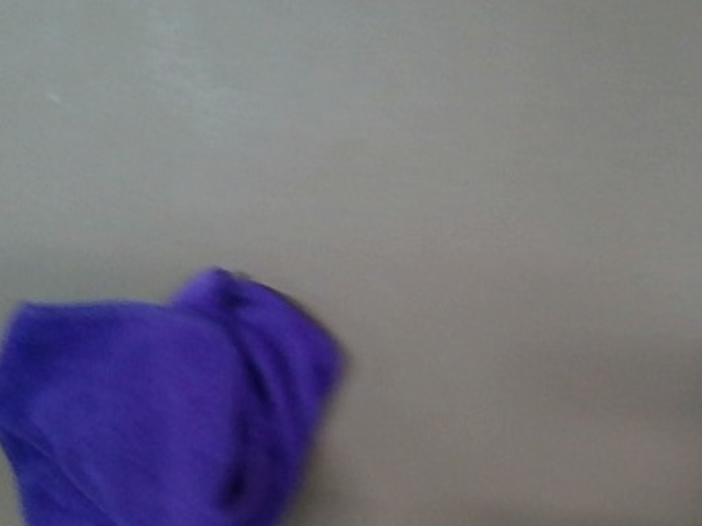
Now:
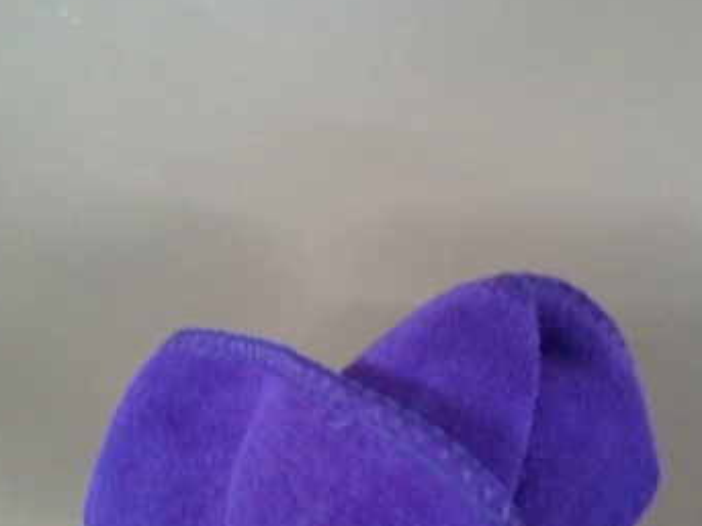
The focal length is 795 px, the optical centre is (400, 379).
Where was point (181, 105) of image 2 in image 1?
[140, 156]
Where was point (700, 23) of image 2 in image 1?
[576, 37]
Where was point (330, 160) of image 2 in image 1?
[266, 191]
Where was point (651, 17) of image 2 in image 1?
[531, 37]
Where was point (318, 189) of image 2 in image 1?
[258, 217]
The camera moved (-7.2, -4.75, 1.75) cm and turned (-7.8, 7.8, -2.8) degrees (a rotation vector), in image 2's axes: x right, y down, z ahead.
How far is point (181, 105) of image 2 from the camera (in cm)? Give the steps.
In image 1: (140, 156)
Lens distortion: small
Without the rotation = (140, 156) rotated by (7.8, -7.8, 2.8) degrees = (12, 0)
Shift in x = 12 − 181 = -169 px
Pixels from centre = 12 − 400 = -388 px
Depth = (focal length × move right − pixels from centre × move ahead) ÷ shift = (795 × (-7.2) − (-388) × 1.75) ÷ (-169) = (-5724 − (-679)) ÷ (-169) = -5045 ÷ (-169) = 29.9 cm
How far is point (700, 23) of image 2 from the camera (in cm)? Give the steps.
In image 1: (576, 37)
Lens distortion: small
Without the rotation = (576, 37) rotated by (7.8, -7.8, 2.8) degrees = (493, -83)
Shift in x = 493 − 700 = -207 px
Pixels from centre = 493 − 400 = 93 px
Depth = (focal length × move right − pixels from centre × move ahead) ÷ shift = (795 × (-7.2) − 93 × 1.75) ÷ (-207) = (-5724 − 162.75) ÷ (-207) = -5886.75 ÷ (-207) = 28.4 cm
